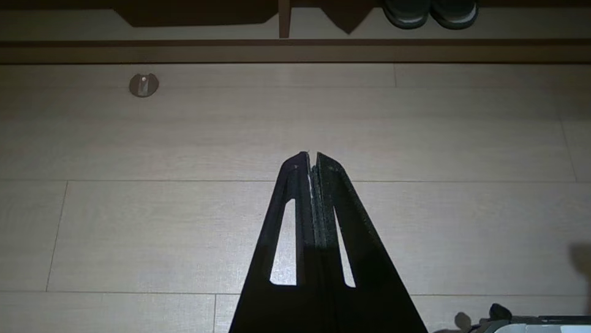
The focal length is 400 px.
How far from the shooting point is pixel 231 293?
2.139ft

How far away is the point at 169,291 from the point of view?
0.65 meters

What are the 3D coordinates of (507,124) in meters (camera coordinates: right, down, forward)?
(0.401, -0.080, 0.782)

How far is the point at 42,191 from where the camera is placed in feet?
2.32

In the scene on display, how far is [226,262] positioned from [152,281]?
0.13 metres

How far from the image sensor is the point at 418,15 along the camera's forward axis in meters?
0.74

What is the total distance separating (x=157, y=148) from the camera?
0.74 metres

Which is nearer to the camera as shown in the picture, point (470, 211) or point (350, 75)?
point (470, 211)

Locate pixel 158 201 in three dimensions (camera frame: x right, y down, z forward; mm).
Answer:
(-246, 62, 704)

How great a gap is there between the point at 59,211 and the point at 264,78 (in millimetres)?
455

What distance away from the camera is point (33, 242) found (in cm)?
67.2

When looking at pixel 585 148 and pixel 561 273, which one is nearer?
pixel 561 273

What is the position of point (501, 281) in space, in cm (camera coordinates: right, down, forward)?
(34.5, 19.2, 67.8)

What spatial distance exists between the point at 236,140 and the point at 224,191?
101mm

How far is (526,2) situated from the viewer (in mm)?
790

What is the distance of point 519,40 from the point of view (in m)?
0.76

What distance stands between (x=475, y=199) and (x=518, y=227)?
0.276 feet

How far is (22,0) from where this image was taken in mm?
766

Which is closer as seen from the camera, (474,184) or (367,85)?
(474,184)

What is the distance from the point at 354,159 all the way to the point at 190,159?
0.994ft

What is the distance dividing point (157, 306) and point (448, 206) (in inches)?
20.88
